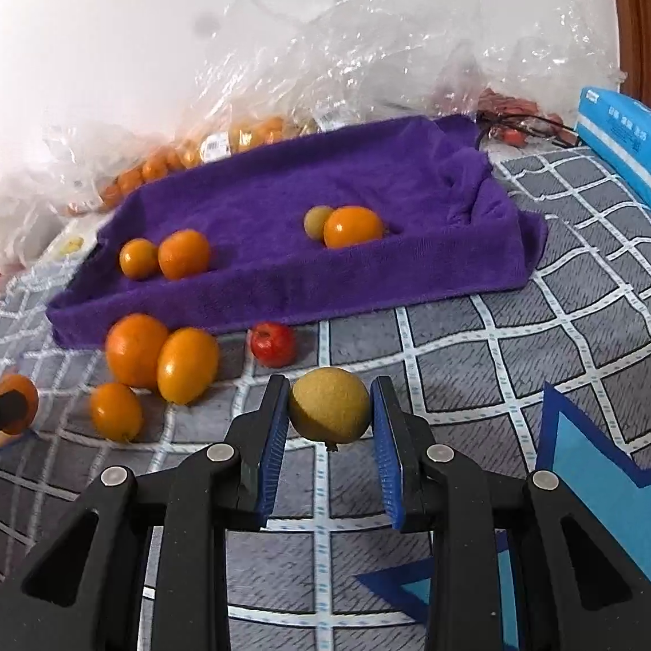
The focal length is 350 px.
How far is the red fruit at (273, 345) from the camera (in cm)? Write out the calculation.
Actual size ~ 2.5 cm
Opposite edges: (248, 344), (297, 347)
Size in the image = sqrt((297 - 248)**2 + (347 - 344)**2) = 49 px
Depth = focal length * actual size / size in the image = 350 * 2.5 / 49 = 17.9 cm
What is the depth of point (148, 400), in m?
0.178
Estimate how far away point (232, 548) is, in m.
0.109
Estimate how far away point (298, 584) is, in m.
0.095
